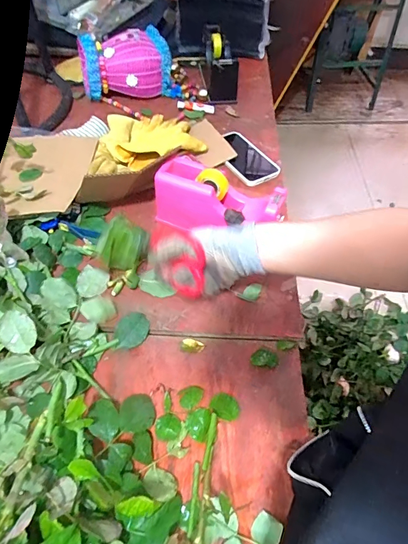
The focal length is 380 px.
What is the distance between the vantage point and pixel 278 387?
47.8 centimetres

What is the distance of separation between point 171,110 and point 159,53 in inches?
4.60

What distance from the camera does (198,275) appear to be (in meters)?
0.471

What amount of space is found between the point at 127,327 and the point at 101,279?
9.1cm

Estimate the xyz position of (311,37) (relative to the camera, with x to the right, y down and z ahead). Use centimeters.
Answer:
(64.4, -139.9, 228.0)

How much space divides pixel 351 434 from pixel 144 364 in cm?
26.0

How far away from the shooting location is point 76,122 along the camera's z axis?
0.844 m

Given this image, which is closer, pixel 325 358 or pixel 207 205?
pixel 207 205

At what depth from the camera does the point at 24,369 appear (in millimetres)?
436

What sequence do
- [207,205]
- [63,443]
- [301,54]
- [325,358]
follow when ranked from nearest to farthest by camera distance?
[63,443], [207,205], [325,358], [301,54]

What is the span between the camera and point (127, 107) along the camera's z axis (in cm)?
85.3

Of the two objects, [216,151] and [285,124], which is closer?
[216,151]

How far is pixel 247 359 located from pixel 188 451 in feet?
0.442

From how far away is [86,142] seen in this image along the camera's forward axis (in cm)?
72.5

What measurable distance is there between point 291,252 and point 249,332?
0.157 m

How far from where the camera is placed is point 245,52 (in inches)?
40.66

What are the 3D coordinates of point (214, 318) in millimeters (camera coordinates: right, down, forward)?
(14, 65, 533)

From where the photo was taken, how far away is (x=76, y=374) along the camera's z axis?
1.524 feet

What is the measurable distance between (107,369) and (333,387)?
39.61 inches

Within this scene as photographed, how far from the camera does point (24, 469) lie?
1.076 feet

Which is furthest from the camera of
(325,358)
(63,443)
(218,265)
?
(325,358)

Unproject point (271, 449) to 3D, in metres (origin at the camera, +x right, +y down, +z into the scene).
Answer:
(0.077, 0.203, 0.437)

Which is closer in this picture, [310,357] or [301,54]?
[310,357]
